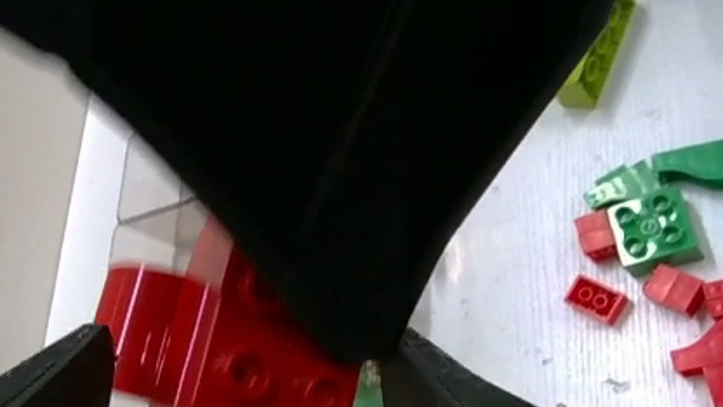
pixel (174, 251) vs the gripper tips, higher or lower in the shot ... higher
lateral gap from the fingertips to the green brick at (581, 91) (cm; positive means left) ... -17.1
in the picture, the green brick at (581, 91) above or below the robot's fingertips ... above
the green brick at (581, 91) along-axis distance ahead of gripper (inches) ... 8.3
